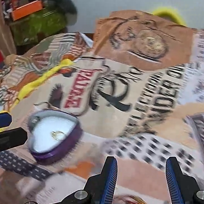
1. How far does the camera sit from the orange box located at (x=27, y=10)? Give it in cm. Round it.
~130cm.
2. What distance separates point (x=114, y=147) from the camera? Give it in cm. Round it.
~24cm.
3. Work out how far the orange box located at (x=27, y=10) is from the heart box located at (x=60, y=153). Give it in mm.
~1513mm.
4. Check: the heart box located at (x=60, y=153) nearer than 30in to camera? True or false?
True.
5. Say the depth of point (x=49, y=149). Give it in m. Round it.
~0.25m.
